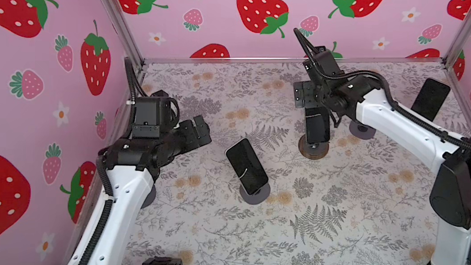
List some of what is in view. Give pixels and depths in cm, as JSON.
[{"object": "grey stand", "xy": [255, 198], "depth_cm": 89.9}]
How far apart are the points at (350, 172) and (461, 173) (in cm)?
49.6
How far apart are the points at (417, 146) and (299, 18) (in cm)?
71.1
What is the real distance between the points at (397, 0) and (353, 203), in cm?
66.5
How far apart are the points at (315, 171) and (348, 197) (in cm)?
11.7
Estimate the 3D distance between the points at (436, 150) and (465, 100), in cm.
80.2
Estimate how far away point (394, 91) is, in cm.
114.6
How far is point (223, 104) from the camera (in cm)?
111.3
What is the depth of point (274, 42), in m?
1.206
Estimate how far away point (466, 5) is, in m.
1.094
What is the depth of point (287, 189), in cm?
92.1
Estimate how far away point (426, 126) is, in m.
0.530
